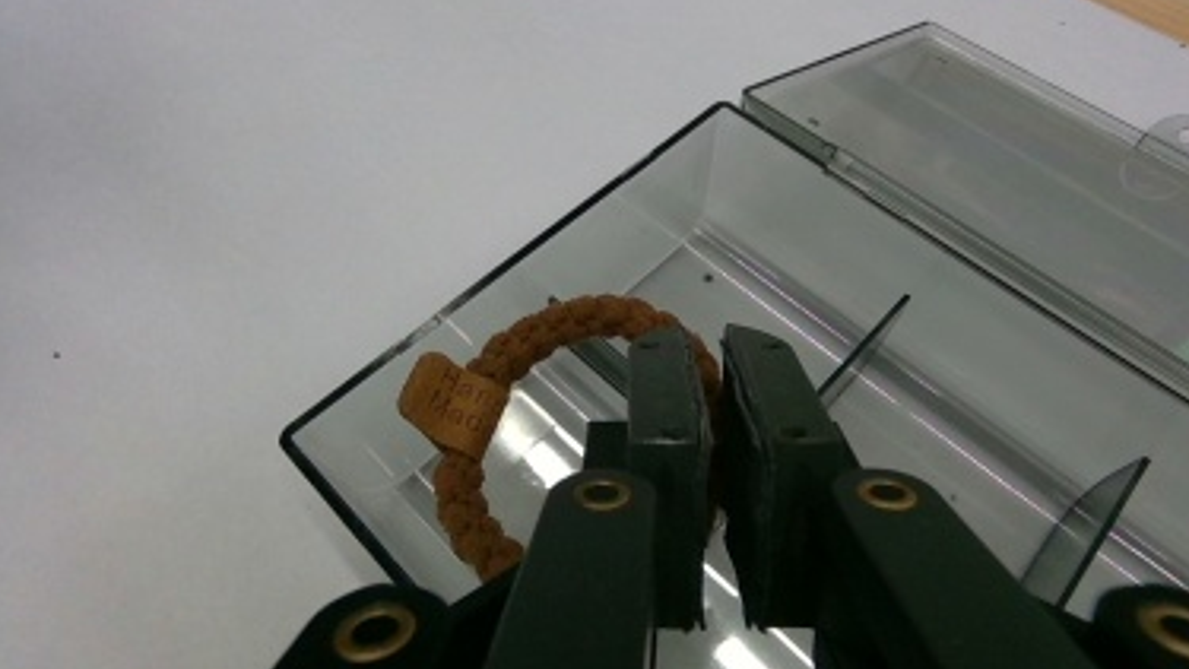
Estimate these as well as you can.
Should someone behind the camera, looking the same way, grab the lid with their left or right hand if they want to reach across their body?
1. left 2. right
1.
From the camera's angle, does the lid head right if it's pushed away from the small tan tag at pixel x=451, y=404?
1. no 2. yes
2.
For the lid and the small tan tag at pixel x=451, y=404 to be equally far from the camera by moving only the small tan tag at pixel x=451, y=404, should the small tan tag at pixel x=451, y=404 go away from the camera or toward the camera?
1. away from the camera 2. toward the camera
1.
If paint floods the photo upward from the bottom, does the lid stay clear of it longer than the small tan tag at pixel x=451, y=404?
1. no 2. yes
2.
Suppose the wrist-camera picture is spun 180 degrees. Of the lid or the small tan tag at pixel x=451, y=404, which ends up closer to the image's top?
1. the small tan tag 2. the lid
1.
